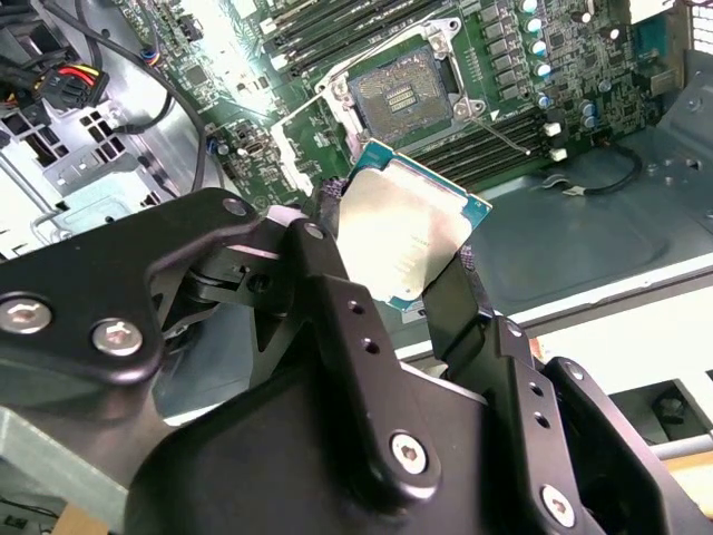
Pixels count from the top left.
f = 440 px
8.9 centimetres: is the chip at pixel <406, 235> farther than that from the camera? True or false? true
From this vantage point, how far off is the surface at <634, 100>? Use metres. 0.300 metres from the camera.
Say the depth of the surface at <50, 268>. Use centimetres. Looks like 6.8 centimetres.
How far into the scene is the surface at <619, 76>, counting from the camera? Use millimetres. About 292 millimetres.
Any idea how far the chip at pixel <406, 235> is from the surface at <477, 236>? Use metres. 0.172 metres or so.
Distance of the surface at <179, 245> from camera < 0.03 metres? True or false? false
